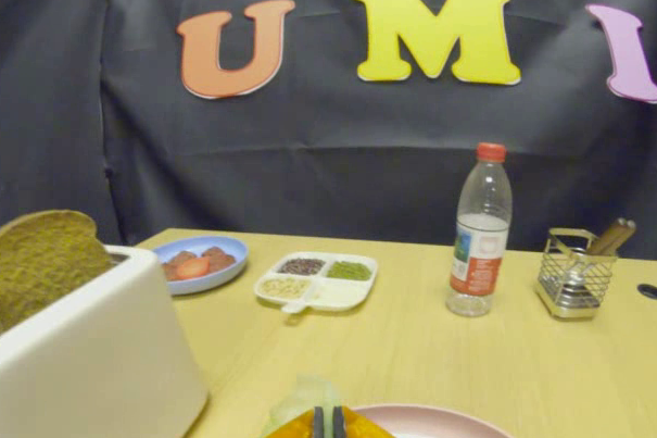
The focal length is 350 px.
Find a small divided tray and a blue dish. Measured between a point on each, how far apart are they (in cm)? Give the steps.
Small divided tray: pixel (294, 285), depth ≈ 48.5 cm
Blue dish: pixel (184, 287), depth ≈ 46.0 cm
Difference in the image plane ≈ 15.8 cm
Depth difference = 48.5 - 46.0 = 2.5 cm
Straight-line distance = sqrt(difference in the image plane^2 + depth difference^2) = sqrt(15.8^2 + 2.5^2) = 16.0 cm
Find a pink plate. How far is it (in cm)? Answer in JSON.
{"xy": [440, 432], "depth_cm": 22.8}
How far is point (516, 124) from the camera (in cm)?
61.1
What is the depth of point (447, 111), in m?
0.640
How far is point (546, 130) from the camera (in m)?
0.595
